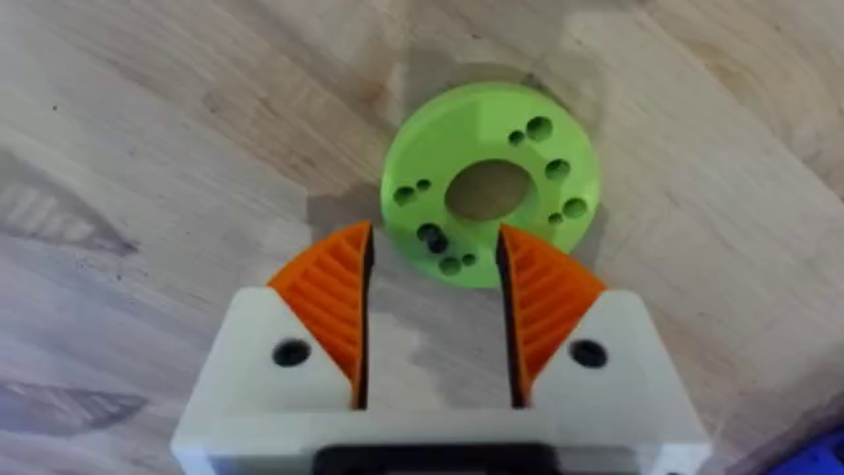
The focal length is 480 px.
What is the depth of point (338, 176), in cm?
20.9
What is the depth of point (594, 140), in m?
0.205
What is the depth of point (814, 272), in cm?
24.3
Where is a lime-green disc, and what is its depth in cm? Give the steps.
Pixel: (491, 120)
Edges: (387, 231), (585, 132)
Span in the image = √((585 - 387)² + (231 - 132)²) = 221 px
Real span ≈ 8.7 cm
Depth = focal length · real span / span in the image = 480 · 8.7 / 221 = 18.9 cm
